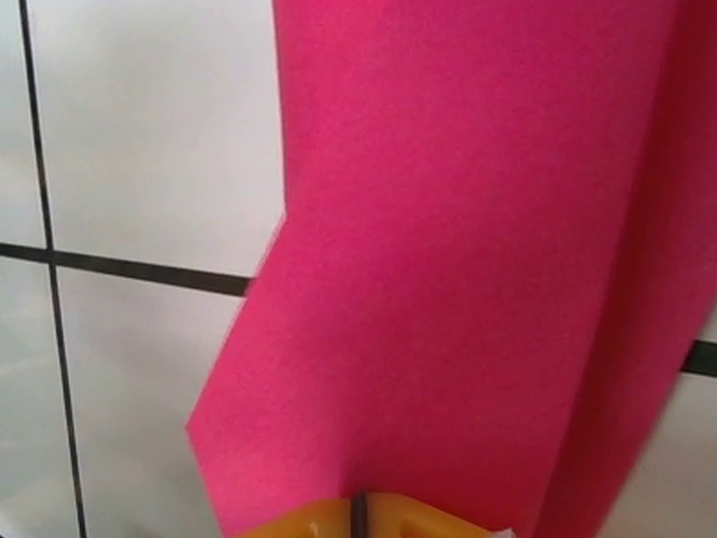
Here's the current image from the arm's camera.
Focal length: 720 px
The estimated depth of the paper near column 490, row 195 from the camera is 7.8 centimeters.
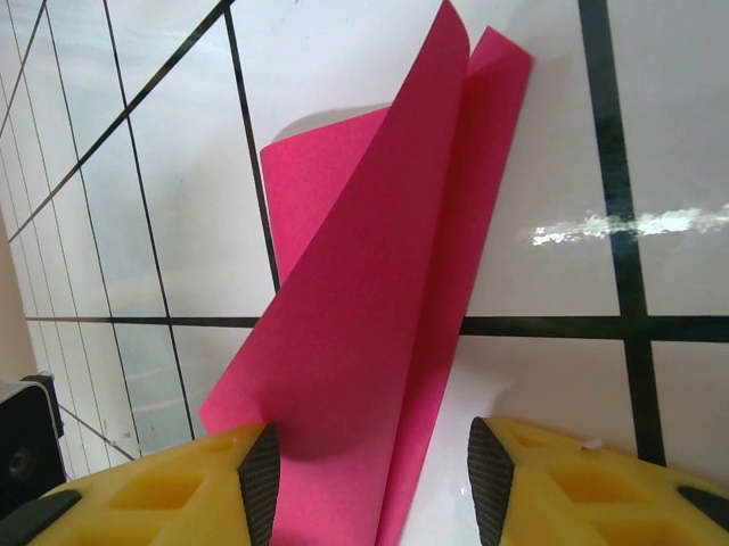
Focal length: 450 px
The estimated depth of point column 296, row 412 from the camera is 10.2 centimeters.
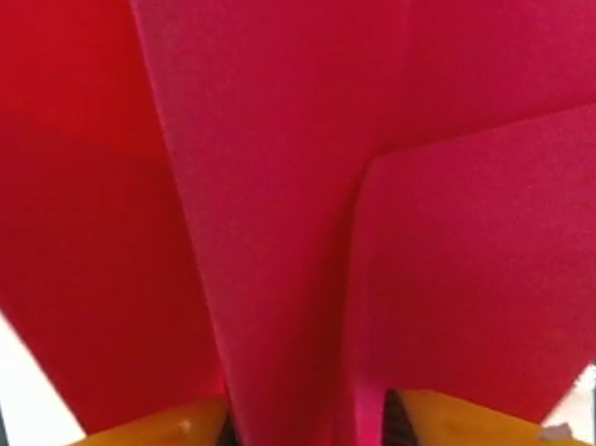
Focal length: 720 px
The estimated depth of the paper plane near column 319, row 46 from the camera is 7.3 centimeters.
